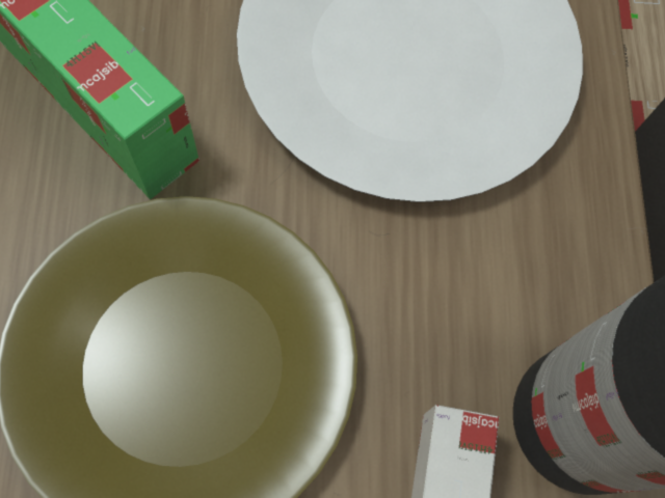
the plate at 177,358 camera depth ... 468 mm
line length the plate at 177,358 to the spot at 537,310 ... 223 mm
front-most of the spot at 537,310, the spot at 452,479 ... the spot at 452,479
